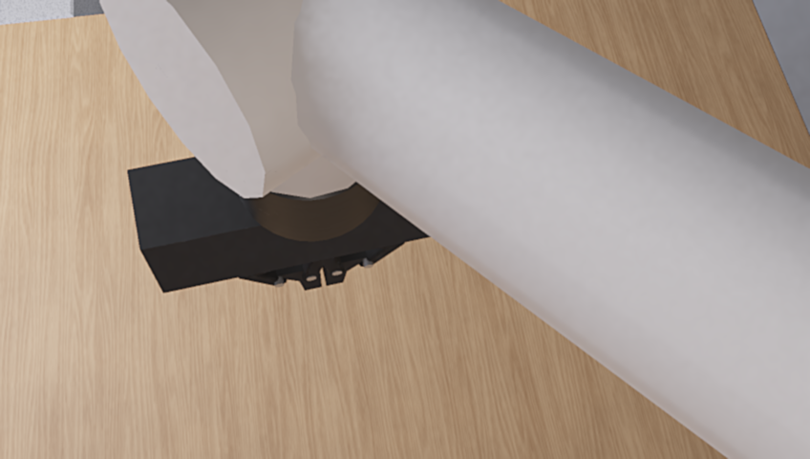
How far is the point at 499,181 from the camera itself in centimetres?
22.9

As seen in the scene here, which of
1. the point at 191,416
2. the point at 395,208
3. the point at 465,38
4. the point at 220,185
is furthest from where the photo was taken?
the point at 191,416

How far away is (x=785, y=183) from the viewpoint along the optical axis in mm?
207

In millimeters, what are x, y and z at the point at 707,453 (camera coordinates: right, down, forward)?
(246, 183, 857)

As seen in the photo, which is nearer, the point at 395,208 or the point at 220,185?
the point at 395,208

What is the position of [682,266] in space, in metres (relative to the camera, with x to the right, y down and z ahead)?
(0.053, 0.007, 0.203)

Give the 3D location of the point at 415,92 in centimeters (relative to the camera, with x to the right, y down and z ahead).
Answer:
(0.3, -3.2, 24.4)

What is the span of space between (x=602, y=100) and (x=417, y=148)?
44mm

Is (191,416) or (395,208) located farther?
(191,416)

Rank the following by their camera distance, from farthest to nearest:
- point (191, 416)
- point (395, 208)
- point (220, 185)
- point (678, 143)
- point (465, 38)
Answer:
point (191, 416) > point (220, 185) > point (395, 208) > point (465, 38) > point (678, 143)

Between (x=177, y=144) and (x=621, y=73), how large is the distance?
81.7cm

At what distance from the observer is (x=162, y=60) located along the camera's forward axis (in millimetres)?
292

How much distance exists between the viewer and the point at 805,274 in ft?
0.630

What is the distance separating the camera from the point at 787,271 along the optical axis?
19.4cm

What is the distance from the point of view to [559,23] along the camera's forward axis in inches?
42.98

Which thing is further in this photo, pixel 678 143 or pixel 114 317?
pixel 114 317

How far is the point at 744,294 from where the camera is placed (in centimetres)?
19.6

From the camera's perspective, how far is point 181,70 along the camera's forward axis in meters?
0.284

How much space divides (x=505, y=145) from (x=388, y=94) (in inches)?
1.39

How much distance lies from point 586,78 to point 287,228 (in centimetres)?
18.4

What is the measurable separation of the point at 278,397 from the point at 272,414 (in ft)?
0.051

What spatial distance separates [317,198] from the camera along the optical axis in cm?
36.5

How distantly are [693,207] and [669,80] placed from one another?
2.908 ft
